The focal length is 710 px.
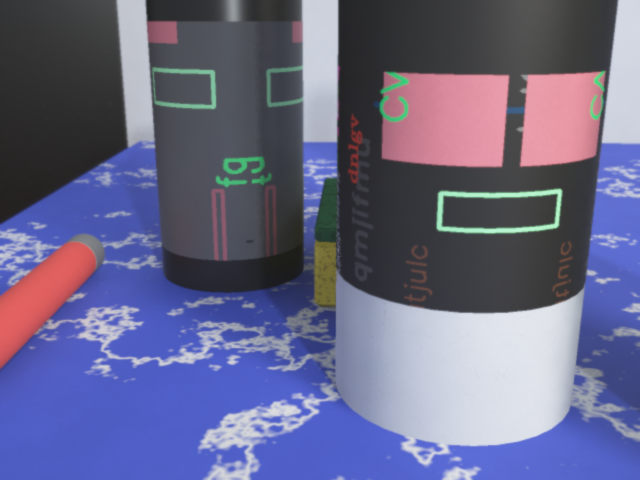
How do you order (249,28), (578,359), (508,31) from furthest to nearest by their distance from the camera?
(249,28) → (578,359) → (508,31)

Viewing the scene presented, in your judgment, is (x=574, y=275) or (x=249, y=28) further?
(x=249, y=28)

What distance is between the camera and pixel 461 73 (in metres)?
0.172

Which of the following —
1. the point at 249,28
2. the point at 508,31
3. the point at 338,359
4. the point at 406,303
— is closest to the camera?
the point at 508,31

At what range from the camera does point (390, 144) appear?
7.27 inches

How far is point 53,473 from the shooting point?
188mm

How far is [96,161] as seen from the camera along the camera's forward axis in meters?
3.172

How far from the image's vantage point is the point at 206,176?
0.979 feet

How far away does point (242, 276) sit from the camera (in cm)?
31.2

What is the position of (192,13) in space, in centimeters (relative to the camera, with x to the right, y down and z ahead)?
(-5.0, -8.9, 28.0)

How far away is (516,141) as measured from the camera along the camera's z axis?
0.576 ft

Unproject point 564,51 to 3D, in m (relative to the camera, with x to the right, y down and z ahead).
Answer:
(0.059, -0.045, 0.172)

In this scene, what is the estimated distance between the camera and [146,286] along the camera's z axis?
0.321 m

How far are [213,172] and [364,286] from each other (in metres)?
0.118

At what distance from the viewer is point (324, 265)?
29.0cm

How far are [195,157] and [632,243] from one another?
0.783 feet

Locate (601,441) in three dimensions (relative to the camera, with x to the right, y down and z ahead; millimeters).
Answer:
(80, 57, 202)

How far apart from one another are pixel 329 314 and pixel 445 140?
129mm

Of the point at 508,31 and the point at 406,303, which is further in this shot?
the point at 406,303

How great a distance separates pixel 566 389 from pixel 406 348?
0.173 ft

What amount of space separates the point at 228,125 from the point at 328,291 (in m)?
0.079

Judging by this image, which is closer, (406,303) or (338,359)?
(406,303)

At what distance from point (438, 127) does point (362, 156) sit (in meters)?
0.025
